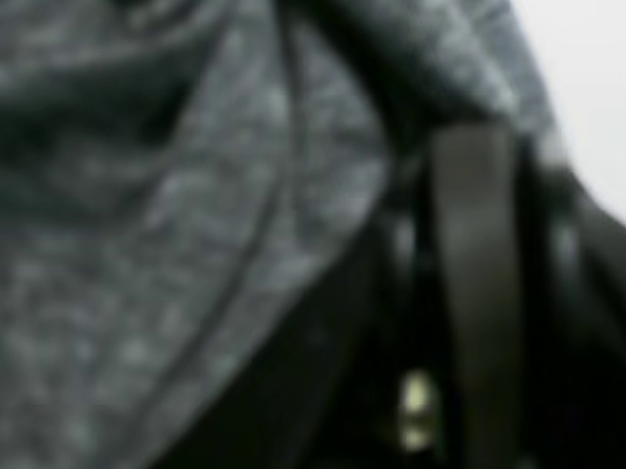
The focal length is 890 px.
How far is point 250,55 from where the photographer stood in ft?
0.419

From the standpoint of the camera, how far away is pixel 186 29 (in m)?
0.127

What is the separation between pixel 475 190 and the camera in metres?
0.100

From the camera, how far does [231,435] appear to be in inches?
2.91

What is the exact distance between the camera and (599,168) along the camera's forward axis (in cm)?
13.3

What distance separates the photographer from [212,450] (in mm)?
72
